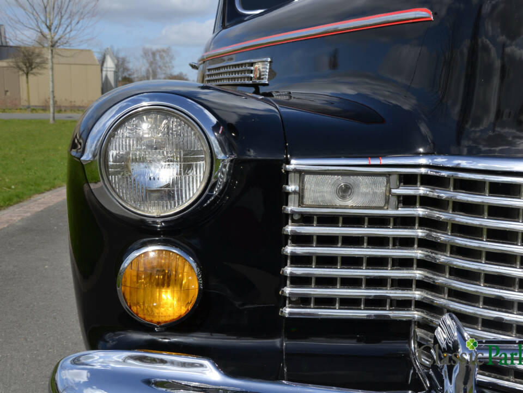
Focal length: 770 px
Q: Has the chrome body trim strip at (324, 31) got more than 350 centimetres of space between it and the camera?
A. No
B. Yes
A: A
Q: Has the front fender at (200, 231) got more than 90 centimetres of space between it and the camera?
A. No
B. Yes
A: B
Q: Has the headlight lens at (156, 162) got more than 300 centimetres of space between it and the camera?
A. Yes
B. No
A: B
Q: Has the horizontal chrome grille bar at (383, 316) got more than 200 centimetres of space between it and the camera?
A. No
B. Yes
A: A
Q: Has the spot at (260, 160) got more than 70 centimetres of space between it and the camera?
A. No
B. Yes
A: B
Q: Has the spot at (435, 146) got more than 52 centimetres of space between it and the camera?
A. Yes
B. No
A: A
